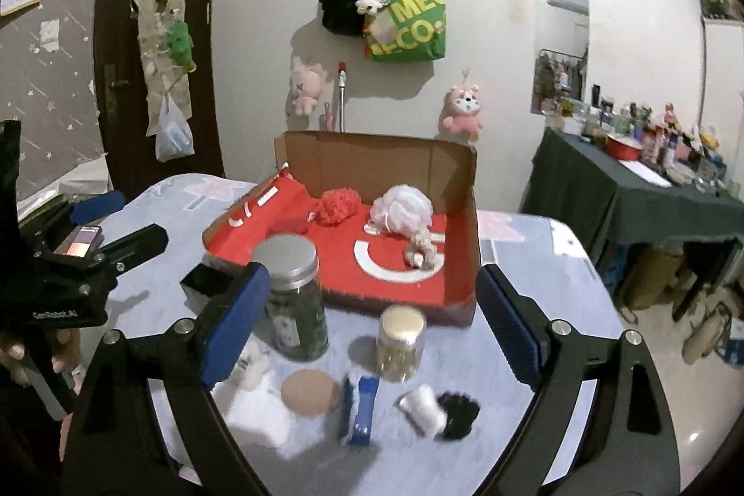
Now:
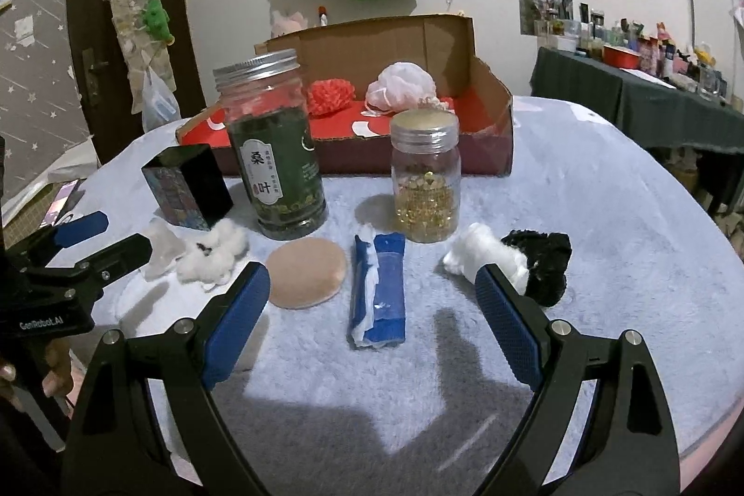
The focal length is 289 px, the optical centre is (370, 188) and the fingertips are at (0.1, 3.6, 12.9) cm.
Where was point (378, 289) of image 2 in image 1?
[357, 417]
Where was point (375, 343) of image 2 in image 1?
[353, 445]
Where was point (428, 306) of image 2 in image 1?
[385, 427]
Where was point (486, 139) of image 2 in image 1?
[453, 311]
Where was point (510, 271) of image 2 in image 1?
[433, 423]
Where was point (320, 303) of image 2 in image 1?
[321, 416]
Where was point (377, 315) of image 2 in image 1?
[354, 432]
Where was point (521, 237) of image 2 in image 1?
[448, 402]
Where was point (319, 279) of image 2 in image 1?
[321, 402]
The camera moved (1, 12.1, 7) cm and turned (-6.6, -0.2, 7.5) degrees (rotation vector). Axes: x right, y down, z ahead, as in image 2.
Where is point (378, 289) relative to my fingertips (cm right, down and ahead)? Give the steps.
Same point in image 1: (357, 417)
Lens distortion: too large to triangulate
Estimated depth ≈ 13.7 cm
Right of the camera ≈ 0.4 cm
Down from the camera ≈ 5.0 cm
From the fingertips = (right, down, depth) - fingertips = (0.4, 5.0, 13.7) - (0.1, 3.6, 12.9) = (0.3, 1.4, 0.8) cm
Between the fingers? maybe
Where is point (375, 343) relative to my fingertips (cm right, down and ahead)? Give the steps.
Same point in image 1: (353, 445)
Lens distortion: too large to triangulate
Estimated depth ≈ 11.8 cm
Right of the camera ≈ 0.2 cm
Down from the camera ≈ 7.1 cm
From the fingertips = (right, down, depth) - fingertips = (0.2, 7.1, 11.8) - (0.1, 3.6, 12.9) = (0.1, 3.5, -1.1) cm
Between the fingers? no
